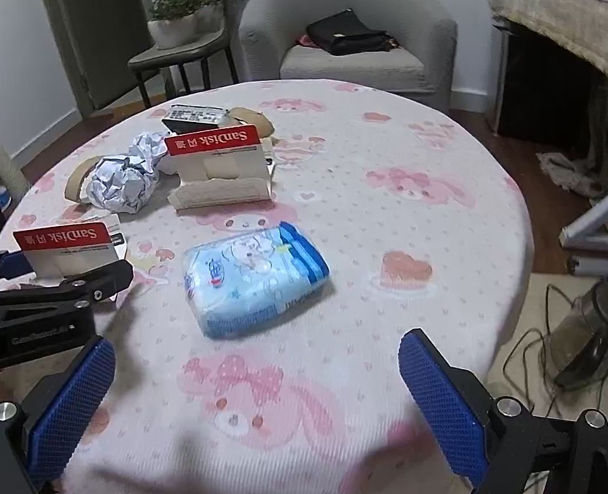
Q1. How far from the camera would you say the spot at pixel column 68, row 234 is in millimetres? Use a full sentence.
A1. The distance from the camera to the spot at pixel column 68, row 234 comes out to 184 millimeters.

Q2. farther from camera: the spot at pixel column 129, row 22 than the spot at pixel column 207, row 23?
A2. Yes

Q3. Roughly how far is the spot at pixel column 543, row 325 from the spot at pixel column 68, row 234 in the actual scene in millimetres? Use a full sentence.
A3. Taking depth into account, the spot at pixel column 543, row 325 and the spot at pixel column 68, row 234 are 906 millimeters apart.

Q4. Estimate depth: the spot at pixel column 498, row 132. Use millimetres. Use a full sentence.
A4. The camera sees the spot at pixel column 498, row 132 at a depth of 1360 millimeters.

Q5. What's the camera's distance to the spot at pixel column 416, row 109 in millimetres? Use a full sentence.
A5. The spot at pixel column 416, row 109 sits 368 millimeters from the camera.

